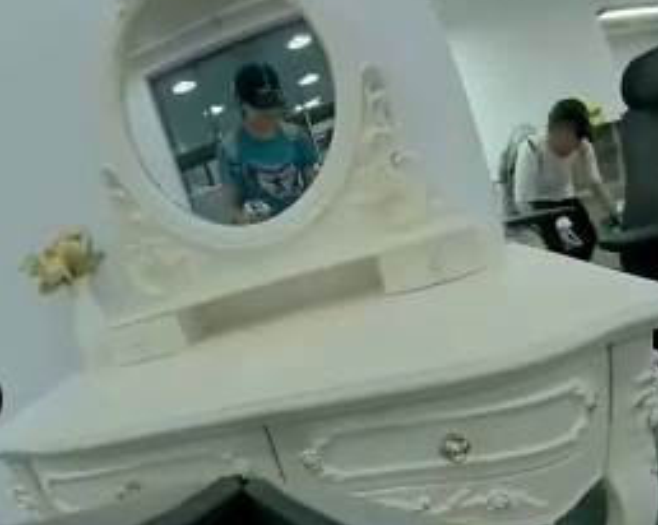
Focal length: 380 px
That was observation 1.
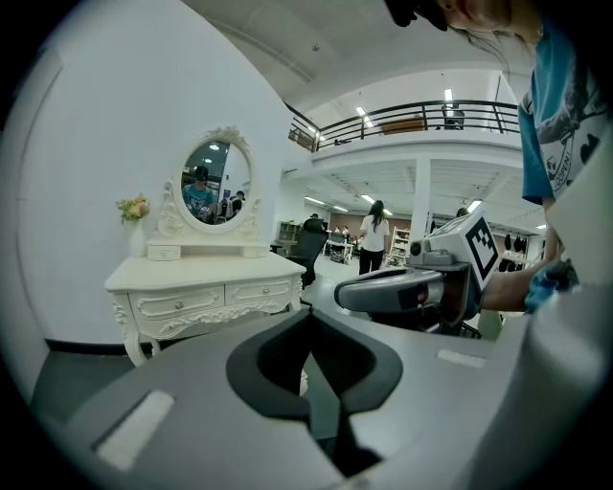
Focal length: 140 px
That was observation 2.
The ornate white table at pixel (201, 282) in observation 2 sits 48 centimetres from the camera.
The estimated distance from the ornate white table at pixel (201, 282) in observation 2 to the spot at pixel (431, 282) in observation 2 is 67 centimetres.
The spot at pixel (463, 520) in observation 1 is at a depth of 41 centimetres.
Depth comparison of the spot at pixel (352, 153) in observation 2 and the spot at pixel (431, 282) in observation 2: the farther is the spot at pixel (352, 153) in observation 2.
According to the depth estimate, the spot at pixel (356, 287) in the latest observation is 13 centimetres from the camera.
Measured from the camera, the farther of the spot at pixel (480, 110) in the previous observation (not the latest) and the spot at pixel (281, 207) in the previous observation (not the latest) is the spot at pixel (480, 110) in the previous observation (not the latest).
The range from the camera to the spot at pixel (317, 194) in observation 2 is 477 centimetres.
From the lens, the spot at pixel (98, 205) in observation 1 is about 76 centimetres away.
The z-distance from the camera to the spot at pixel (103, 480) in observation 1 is 40 centimetres.
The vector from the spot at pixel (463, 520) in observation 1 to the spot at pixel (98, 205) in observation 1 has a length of 89 centimetres.
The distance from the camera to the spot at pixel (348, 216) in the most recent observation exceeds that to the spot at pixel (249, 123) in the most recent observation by 423 centimetres.
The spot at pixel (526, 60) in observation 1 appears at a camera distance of 317 centimetres.
